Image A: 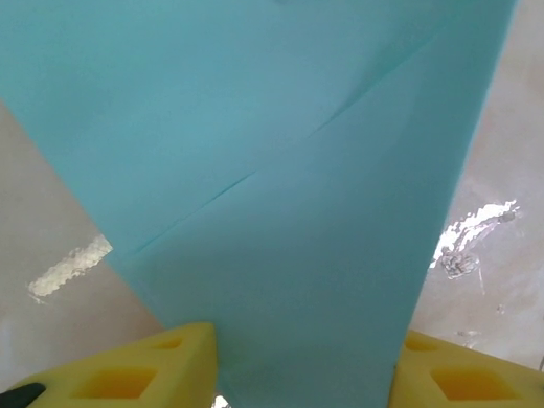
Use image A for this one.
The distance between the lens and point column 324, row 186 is 8.8 cm.
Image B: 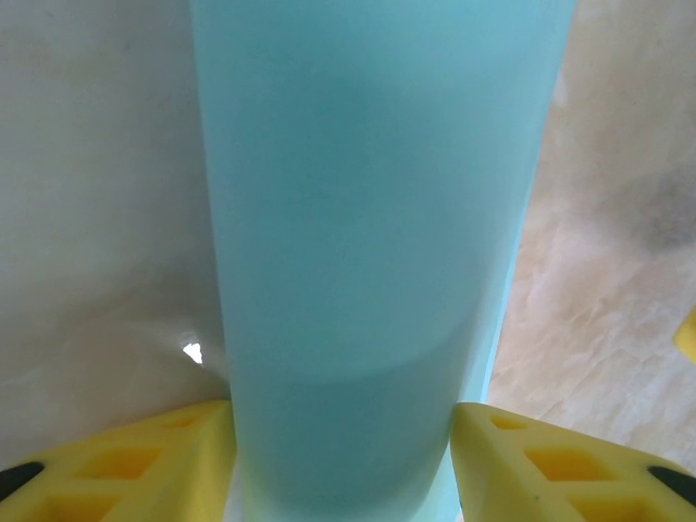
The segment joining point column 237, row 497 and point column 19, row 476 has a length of 5.5 cm.
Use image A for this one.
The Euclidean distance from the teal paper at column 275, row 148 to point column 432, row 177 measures 3.6 cm.
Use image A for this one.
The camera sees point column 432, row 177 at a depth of 9.0 cm.
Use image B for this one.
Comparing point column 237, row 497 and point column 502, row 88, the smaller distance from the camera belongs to point column 502, row 88.
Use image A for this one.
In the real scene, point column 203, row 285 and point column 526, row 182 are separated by 7.9 cm, point to point.
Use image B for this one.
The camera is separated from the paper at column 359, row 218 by 6.2 cm.
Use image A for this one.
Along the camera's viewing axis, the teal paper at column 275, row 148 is 8.8 cm out.
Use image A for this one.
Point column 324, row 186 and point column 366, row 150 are 1.2 cm apart.
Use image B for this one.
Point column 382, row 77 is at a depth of 5.4 cm.
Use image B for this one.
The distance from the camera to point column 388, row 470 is 8.4 cm.
